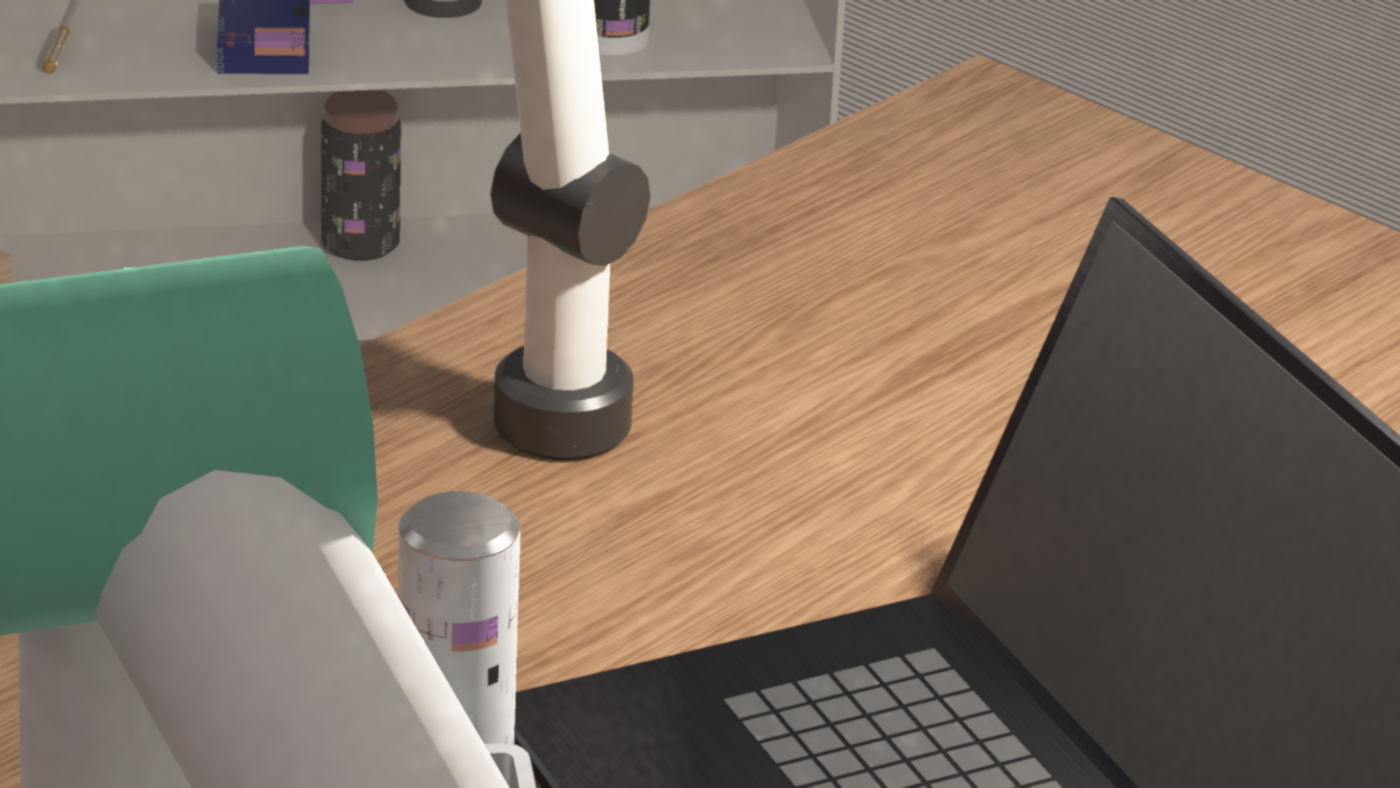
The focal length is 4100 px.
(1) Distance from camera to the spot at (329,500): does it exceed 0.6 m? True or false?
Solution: True.
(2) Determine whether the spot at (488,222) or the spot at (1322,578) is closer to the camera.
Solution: spot at (1322,578)
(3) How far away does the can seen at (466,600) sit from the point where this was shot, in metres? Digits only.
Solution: 1.79
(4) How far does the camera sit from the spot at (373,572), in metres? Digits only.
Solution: 1.18
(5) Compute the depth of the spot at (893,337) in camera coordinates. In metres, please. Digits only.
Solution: 2.22
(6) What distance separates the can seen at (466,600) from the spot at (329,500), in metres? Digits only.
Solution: 0.61
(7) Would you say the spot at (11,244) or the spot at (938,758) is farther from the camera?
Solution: spot at (11,244)
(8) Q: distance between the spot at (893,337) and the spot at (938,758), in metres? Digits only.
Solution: 0.41
